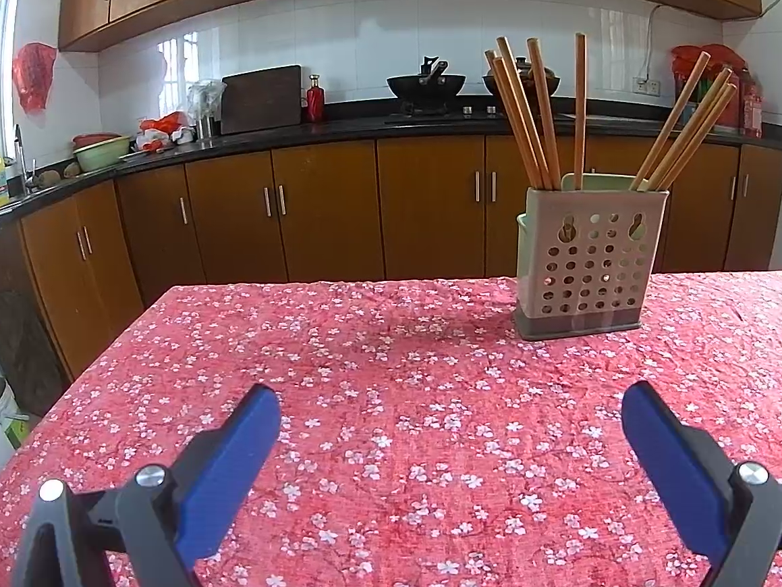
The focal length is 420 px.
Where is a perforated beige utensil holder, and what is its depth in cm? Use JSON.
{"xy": [587, 248], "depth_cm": 34.7}
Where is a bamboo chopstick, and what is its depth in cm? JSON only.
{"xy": [493, 59], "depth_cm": 24.7}
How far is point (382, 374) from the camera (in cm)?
33.6
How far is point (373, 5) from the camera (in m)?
1.623
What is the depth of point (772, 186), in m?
1.533
